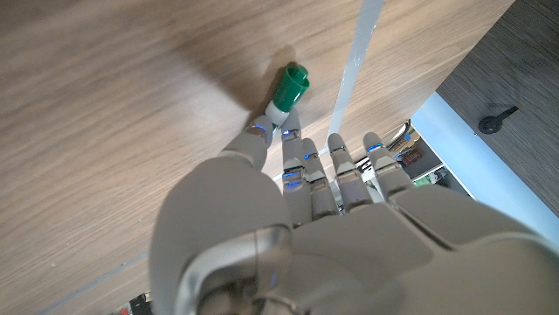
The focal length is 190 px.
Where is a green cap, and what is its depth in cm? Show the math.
Pixel: (293, 84)
Edge pixels: (280, 83), (302, 93)
Apparent size = √((302 - 280)² + (93 - 83)²) = 24 px
Actual size ≈ 1.6 cm
Depth = focal length × actual size / apparent size = 190 × 1.6 / 24 = 12.7 cm
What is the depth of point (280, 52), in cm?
11.8
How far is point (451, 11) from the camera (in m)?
0.17
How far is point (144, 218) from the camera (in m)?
0.20
